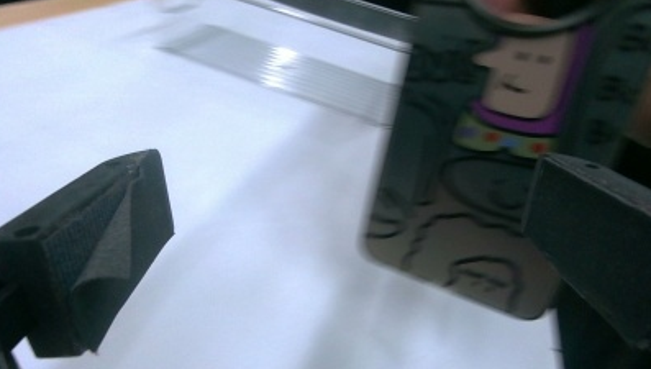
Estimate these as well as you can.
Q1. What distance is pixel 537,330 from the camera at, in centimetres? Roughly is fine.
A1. Somewhere near 20 cm.

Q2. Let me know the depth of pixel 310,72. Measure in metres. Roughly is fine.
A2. It's 0.39 m away.

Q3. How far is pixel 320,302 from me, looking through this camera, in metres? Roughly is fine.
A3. Close to 0.19 m.

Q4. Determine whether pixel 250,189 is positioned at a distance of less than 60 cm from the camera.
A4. Yes.

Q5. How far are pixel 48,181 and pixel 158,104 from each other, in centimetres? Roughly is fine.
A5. Roughly 11 cm.

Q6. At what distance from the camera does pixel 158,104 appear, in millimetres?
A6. 294 mm from the camera.

